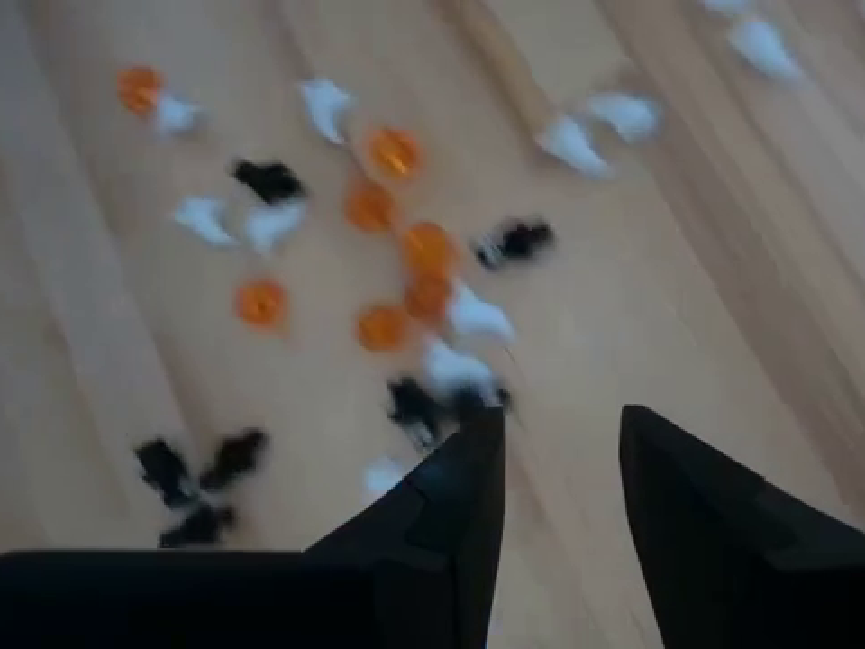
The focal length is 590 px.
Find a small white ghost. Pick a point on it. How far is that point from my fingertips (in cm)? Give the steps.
Where the fingertips would meet: at (563, 426), depth ≈ 10.9 cm
Small white ghost: at (328, 100), depth ≈ 28.7 cm
Forward = object depth − fingertip depth = 28.7 − 10.9 = 17.8 cm
Right of the fingertips ≈ -9.8 cm
Down from the fingertips ≈ -13.0 cm
Total distance = √(forward² + right² + down²) = √(17.8² + (-9.8)² + (-13.0)²) = 24.1 cm
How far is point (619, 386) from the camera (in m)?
0.254
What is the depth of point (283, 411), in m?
0.278
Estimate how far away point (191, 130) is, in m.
0.307
